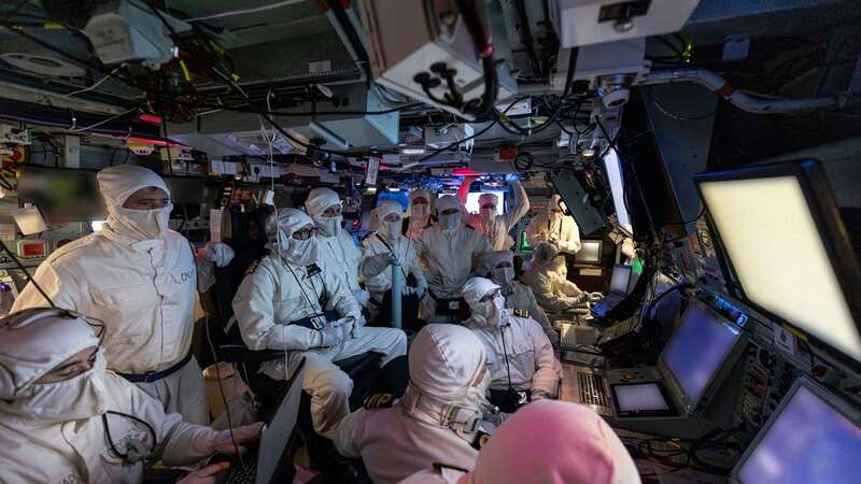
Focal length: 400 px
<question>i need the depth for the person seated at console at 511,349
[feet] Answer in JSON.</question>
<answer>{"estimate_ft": 5.9}</answer>
